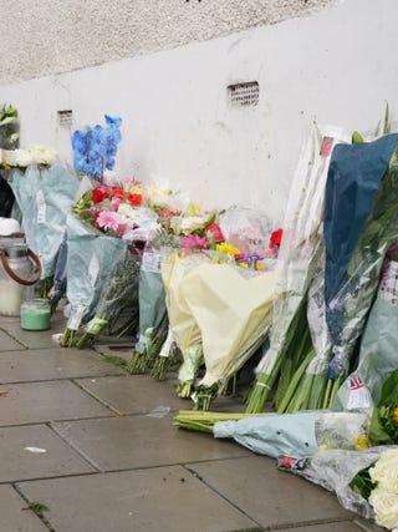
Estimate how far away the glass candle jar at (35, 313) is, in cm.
550.0
